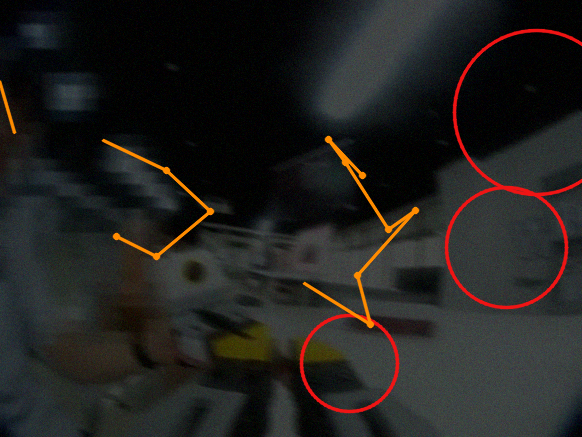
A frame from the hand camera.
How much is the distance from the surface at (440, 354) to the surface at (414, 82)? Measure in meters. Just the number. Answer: 2.34
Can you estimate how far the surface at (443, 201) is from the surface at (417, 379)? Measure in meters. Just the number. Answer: 3.02
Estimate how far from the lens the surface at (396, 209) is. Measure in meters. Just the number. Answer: 3.99
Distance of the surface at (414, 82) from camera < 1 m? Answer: no
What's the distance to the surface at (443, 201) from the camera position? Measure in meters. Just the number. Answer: 2.43
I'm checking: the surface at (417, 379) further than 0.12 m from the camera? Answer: yes
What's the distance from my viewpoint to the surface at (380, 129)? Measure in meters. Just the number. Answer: 2.31
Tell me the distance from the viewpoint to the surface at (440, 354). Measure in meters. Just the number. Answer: 0.26
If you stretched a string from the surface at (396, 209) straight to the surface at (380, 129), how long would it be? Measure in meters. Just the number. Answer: 2.18
